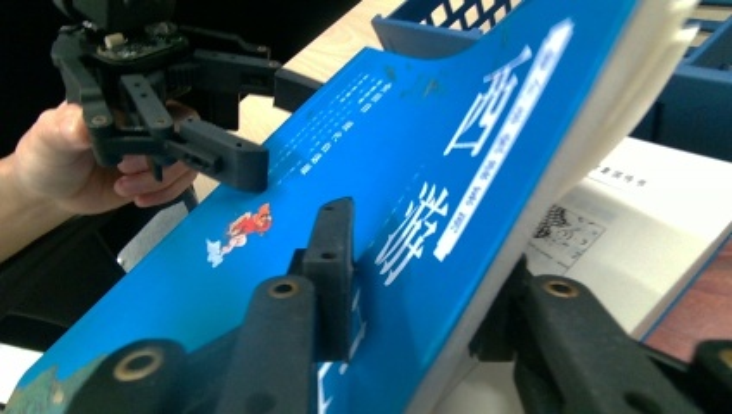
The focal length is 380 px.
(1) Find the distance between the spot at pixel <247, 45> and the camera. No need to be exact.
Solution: 0.23 metres from the camera.
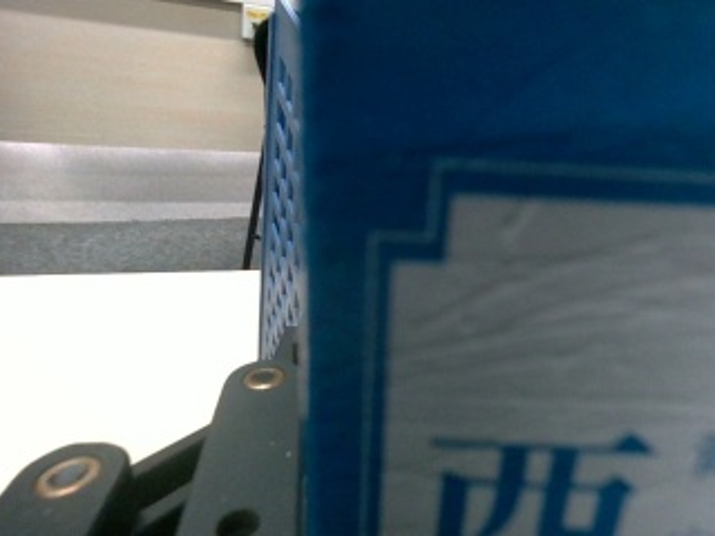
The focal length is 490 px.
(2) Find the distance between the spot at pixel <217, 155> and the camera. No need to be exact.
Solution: 1.88 metres from the camera.
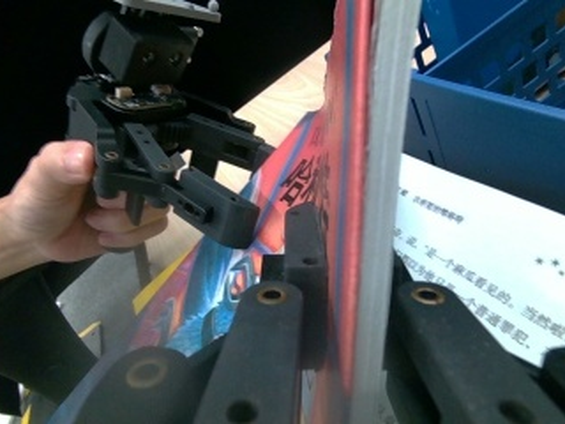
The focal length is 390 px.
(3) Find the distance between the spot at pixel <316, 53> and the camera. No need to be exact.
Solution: 0.51 metres from the camera.
